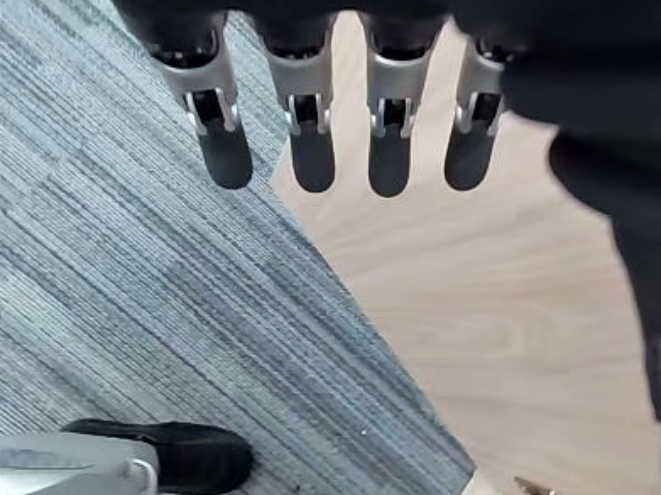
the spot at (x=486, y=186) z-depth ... 25.9 centimetres.
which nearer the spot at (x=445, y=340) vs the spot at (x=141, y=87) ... The spot at (x=445, y=340).
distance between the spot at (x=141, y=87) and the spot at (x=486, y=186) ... 47.9 centimetres.
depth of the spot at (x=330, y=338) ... 60.3 centimetres.
